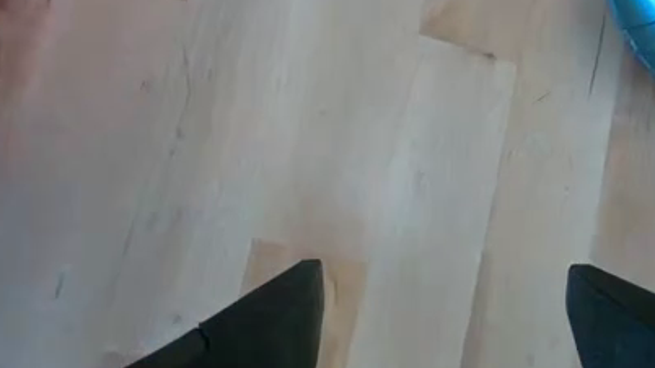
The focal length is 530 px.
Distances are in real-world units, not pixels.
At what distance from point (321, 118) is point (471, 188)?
0.065 metres

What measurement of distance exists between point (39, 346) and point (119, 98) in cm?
8.9

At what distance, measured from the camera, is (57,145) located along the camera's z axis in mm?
197

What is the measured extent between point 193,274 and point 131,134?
0.055 metres

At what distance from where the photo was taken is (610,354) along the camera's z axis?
8.3 centimetres

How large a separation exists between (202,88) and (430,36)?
9.0 cm

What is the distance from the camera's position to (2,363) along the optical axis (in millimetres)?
189

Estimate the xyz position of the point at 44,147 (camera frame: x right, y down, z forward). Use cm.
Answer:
(-9.7, -1.3, 19.6)

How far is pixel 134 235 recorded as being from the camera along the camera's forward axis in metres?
0.196

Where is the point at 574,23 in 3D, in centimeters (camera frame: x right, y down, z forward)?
(10.6, -6.9, 21.5)

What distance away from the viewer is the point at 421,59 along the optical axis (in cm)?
20.9

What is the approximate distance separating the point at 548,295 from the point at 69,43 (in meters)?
0.203

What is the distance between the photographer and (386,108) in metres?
0.206

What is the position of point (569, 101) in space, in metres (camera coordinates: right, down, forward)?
(0.102, -0.035, 0.212)

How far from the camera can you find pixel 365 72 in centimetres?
20.7

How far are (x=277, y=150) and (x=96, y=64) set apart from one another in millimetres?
70

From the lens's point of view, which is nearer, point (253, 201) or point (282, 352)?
point (282, 352)

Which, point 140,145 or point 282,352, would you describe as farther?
point 140,145

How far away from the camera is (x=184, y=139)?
0.200 m

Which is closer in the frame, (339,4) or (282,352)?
(282,352)

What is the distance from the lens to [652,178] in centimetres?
21.1
